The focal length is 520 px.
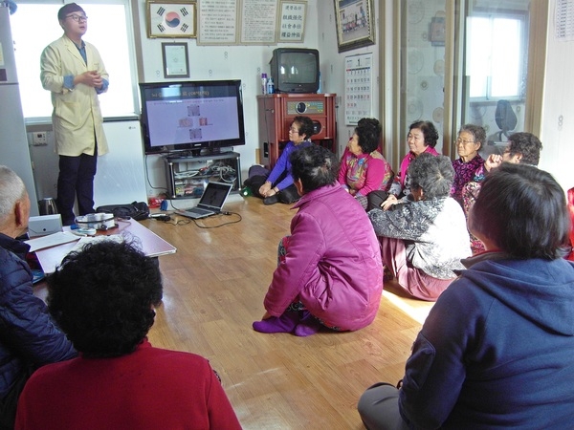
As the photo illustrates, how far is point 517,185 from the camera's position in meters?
1.08

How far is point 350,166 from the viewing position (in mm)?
4574

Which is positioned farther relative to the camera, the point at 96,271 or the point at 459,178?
the point at 459,178

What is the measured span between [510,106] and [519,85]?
165 mm

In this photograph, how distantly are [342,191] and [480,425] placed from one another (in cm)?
131

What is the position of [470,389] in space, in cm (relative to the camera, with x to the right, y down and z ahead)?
(39, 37, 111)

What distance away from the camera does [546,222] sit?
1.06 metres

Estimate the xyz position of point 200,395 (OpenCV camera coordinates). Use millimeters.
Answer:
(-147, 307, 887)

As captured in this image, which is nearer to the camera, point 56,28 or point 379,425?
point 379,425

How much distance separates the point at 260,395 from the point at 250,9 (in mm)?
4555

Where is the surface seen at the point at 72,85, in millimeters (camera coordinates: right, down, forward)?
(-1663, -1004, 4039)

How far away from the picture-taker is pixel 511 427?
1.07 meters

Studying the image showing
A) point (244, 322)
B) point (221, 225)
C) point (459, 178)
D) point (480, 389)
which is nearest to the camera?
point (480, 389)

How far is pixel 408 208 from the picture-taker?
2594mm

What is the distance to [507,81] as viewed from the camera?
3576 millimetres

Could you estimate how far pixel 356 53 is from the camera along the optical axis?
204 inches

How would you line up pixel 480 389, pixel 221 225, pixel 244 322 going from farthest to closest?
1. pixel 221 225
2. pixel 244 322
3. pixel 480 389

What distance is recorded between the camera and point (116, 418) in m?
0.83

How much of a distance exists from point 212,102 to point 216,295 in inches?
115

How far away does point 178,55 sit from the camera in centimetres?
538

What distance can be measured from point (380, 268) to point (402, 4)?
3.09 m

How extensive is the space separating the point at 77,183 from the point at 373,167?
2510mm

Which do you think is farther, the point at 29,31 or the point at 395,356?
the point at 29,31
